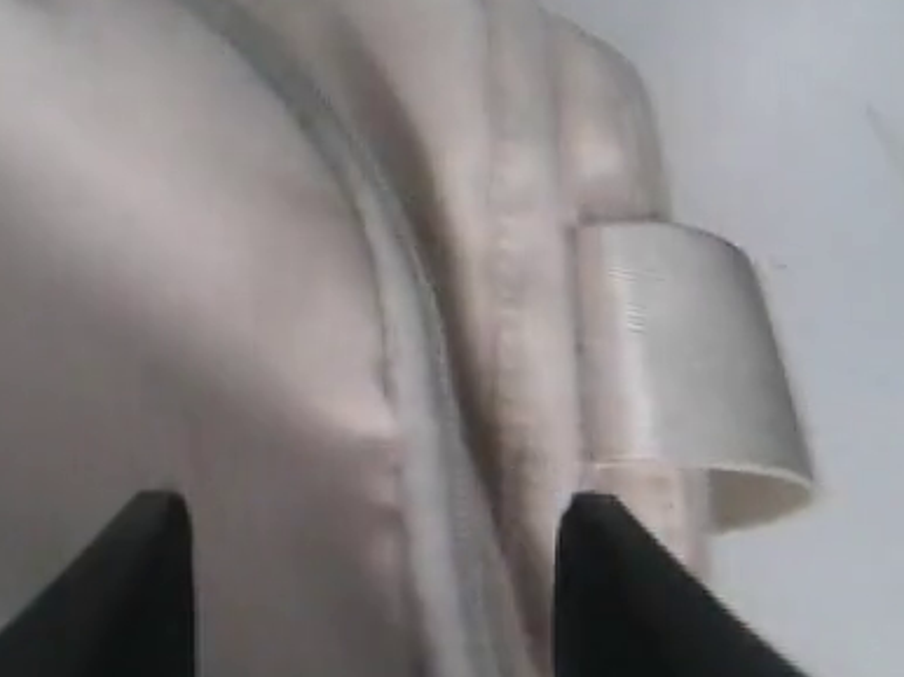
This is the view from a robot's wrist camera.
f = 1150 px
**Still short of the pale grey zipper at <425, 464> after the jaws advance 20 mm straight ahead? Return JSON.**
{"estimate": true}

